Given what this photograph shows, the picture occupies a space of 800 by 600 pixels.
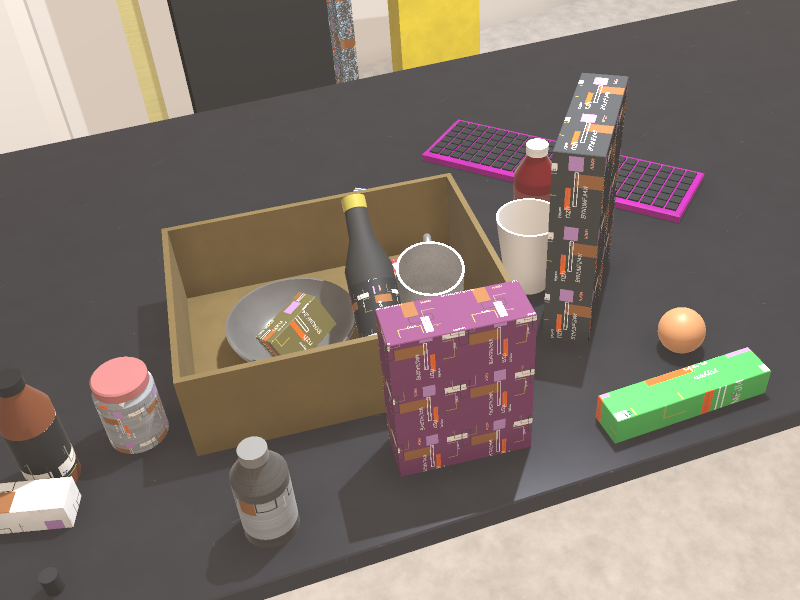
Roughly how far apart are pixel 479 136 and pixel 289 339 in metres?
0.63

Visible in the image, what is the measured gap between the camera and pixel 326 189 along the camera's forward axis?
1434 millimetres

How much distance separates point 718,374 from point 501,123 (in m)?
0.70

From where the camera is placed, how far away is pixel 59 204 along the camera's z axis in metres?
1.45

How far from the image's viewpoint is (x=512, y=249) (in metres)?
1.15

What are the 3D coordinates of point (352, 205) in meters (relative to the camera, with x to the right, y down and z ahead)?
(-0.059, -0.118, 1.094)

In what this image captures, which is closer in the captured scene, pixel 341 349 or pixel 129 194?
pixel 341 349

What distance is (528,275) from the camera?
1.17 m

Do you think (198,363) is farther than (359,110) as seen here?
No

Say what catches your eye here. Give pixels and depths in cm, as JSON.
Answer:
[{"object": "bottle", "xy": [264, 494], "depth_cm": 86.1}, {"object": "box", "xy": [681, 394], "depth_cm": 99.2}]

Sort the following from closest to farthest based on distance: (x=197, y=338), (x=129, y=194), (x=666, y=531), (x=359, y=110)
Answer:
(x=197, y=338), (x=129, y=194), (x=359, y=110), (x=666, y=531)

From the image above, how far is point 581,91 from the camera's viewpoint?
1.05m

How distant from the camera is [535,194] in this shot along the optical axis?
47.68 inches

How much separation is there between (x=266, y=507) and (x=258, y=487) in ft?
0.09

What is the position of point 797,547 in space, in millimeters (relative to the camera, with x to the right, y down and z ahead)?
(867, 540, 1917)

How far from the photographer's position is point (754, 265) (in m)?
1.22

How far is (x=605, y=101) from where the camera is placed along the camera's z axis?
1030 mm

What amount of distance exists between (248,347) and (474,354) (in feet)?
1.20
